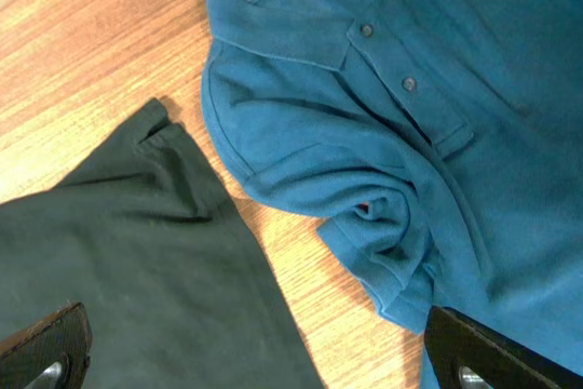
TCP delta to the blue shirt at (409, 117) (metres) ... right: 0.122, then up: 0.006, then forward: 0.228
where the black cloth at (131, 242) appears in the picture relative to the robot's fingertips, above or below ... above
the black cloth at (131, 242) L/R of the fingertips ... left
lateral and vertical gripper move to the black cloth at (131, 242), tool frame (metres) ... left: 0.120, then down: 0.096
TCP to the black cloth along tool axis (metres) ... 0.189
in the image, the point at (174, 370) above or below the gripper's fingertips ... below
